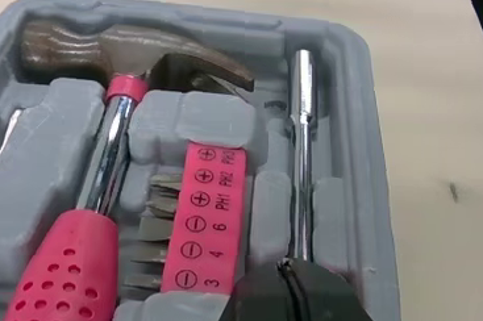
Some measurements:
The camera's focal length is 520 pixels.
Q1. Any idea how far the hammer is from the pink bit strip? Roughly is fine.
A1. Straight-line distance, the hammer to the pink bit strip: 3 cm.

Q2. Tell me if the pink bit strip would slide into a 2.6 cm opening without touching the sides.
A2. Yep.

